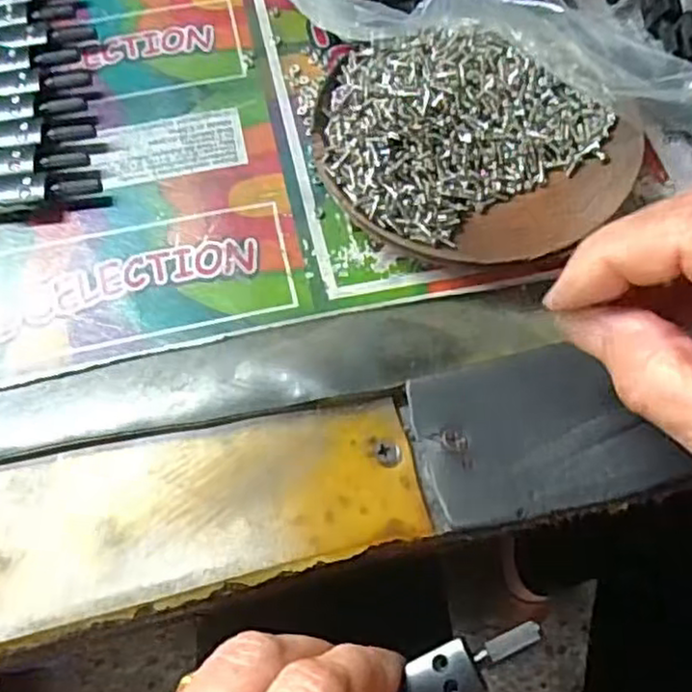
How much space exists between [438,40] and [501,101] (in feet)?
0.109

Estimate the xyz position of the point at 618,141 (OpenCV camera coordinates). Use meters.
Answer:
(0.099, -0.074, 0.255)

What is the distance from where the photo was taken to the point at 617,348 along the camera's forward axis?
173 mm

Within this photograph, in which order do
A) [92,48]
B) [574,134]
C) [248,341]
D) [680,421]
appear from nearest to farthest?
[680,421]
[248,341]
[574,134]
[92,48]

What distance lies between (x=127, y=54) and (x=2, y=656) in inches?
9.13

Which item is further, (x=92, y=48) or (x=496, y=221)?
(x=92, y=48)

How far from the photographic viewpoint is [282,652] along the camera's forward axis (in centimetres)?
16.3

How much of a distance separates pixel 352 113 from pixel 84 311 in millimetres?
118

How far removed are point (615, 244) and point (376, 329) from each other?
9.2 centimetres

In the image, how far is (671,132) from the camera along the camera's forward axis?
0.273 metres

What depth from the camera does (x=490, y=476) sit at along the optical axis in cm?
20.7

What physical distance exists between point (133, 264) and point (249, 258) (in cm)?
4.1

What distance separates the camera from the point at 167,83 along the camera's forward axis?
0.288 m

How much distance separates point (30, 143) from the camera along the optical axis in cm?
26.2

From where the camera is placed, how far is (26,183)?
254 mm

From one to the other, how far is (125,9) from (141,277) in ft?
0.455

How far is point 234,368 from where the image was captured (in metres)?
0.227

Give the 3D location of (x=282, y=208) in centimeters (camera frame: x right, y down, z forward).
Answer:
(-2.3, -5.1, 26.0)

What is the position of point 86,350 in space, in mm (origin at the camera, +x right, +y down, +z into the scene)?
(-86, 1, 232)

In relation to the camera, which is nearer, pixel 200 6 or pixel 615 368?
pixel 615 368

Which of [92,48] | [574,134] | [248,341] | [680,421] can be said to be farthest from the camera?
[92,48]

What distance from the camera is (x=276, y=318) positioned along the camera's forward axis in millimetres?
236

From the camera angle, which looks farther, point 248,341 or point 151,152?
point 151,152
